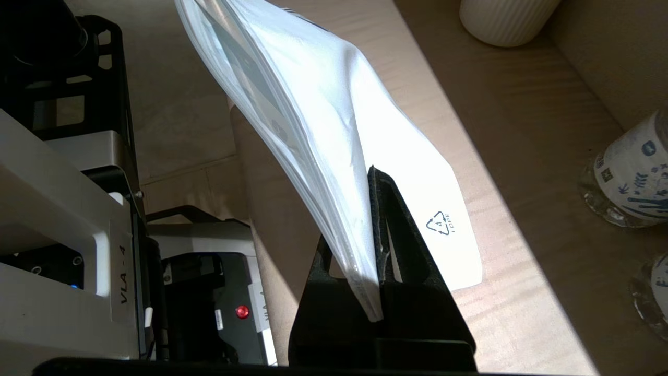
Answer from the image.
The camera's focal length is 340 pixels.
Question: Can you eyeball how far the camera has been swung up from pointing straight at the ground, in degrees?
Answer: 27°

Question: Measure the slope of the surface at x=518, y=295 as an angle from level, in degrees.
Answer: 0°

